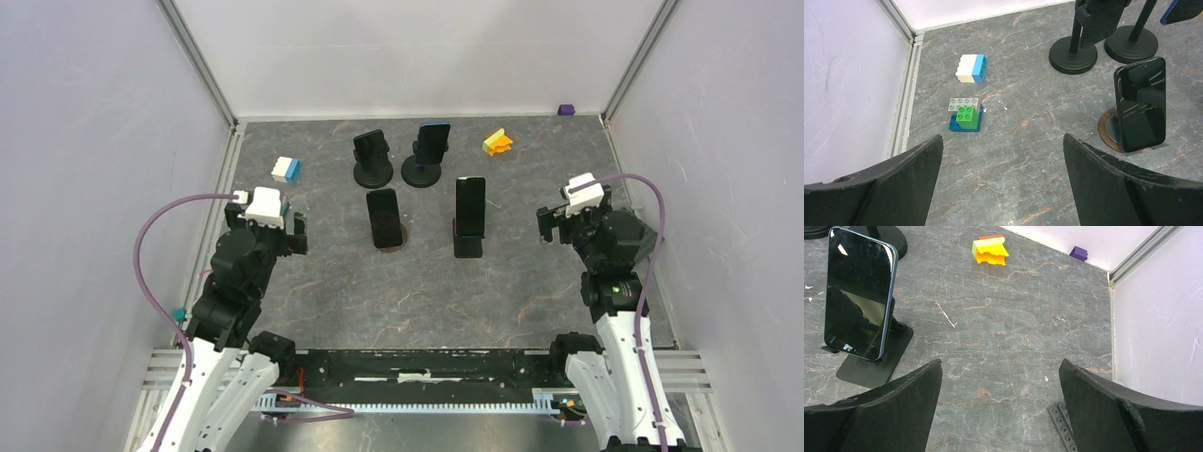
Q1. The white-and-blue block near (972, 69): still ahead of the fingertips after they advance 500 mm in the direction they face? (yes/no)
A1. no

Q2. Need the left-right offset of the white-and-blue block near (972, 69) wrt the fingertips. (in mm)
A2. left: 78 mm

